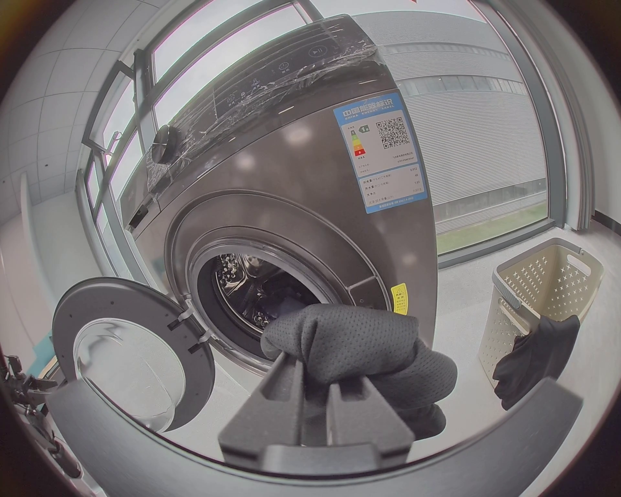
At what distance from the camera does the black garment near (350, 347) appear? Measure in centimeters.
6.7
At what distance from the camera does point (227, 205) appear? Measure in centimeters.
20.5
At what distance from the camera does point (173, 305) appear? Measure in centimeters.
30.5
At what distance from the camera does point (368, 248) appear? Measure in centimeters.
18.2
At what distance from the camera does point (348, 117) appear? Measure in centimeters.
13.3
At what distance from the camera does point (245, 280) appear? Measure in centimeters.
63.0
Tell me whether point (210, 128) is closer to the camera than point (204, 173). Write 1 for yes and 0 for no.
1
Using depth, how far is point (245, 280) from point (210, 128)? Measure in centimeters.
56.4
